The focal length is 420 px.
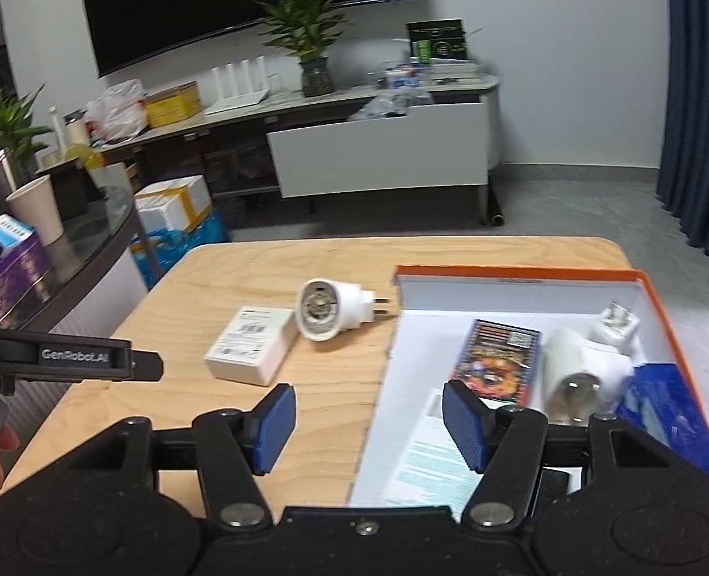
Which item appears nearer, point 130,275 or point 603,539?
point 603,539

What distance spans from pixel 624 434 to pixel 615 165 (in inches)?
70.40

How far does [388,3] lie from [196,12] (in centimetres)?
72.7

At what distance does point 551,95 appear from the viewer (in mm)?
1352

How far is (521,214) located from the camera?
4.469 ft

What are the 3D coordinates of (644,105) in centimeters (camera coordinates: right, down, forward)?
(112.4, -71.7, 126.0)

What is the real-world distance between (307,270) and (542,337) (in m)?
0.28

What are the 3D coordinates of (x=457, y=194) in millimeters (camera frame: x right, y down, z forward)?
(385, -351, 1533)

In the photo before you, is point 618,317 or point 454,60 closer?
point 618,317

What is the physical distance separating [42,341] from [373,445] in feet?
0.73

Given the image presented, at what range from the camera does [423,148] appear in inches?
43.45

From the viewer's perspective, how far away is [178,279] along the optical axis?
0.54 meters

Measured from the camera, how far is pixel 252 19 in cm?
129.4

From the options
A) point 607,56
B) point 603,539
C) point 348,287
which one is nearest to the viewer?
point 603,539

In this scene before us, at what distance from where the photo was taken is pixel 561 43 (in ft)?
3.99

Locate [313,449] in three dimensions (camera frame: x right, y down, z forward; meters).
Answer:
(-0.030, 0.117, 0.293)

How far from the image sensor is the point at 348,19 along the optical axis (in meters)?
1.32

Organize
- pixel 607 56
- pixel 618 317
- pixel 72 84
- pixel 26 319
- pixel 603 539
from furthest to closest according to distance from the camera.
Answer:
pixel 72 84, pixel 607 56, pixel 26 319, pixel 618 317, pixel 603 539

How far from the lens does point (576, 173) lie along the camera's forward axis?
151.3 cm

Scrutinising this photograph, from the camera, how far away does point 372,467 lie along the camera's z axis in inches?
10.64

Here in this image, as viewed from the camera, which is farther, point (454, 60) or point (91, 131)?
point (91, 131)

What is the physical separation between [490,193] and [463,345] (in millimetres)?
1219

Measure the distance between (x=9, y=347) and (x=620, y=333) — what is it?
37.3 cm
